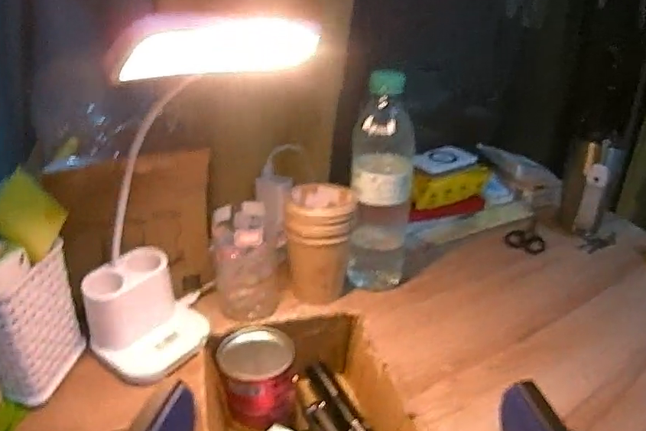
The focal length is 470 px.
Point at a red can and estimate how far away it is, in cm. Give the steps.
Location: (254, 360)
Endpoints: (248, 327), (273, 423)
Span in the image = sqrt((273 - 248)**2 + (423 - 327)**2) = 99 px
Physical span ~ 7.5 cm
Distance = focal length * physical span / span in the image = 470 * 7.5 / 99 = 35.6 cm
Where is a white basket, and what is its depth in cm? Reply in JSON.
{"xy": [34, 343], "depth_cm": 32.0}
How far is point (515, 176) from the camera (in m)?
0.715
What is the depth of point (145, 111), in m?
0.457
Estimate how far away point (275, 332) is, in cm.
35.2
